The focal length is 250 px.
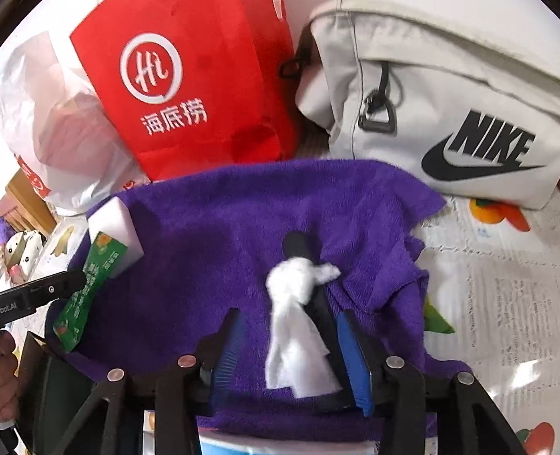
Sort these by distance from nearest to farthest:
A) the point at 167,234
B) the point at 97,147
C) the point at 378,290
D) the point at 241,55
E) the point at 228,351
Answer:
the point at 228,351
the point at 378,290
the point at 241,55
the point at 167,234
the point at 97,147

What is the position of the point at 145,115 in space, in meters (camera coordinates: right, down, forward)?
(-0.160, -0.136, 0.240)

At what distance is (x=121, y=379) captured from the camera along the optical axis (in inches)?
2.32

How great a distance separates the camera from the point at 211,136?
0.248 meters

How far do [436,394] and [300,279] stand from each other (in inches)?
4.20

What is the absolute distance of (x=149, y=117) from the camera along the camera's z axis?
240mm

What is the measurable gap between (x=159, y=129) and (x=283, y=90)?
0.487 ft

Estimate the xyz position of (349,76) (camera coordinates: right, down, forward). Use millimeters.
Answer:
(59, -137, 185)

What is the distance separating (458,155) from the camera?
16.5cm

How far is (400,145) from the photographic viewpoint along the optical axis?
18.6cm

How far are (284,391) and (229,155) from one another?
0.767ft

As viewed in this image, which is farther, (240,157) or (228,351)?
(240,157)

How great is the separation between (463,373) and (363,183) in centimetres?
16.6

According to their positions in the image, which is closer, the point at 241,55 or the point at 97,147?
the point at 241,55

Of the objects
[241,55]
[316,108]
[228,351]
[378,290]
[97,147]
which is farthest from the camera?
[97,147]

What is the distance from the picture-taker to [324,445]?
7.0cm

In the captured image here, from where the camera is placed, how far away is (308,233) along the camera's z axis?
19.5 centimetres

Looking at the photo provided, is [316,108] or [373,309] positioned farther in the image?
[316,108]

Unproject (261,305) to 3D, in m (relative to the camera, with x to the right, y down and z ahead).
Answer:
(-0.014, 0.056, 0.171)

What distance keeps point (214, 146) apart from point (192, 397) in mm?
248

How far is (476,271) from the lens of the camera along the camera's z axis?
0.507 ft

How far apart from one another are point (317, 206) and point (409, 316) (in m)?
0.124

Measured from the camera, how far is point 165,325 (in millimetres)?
176
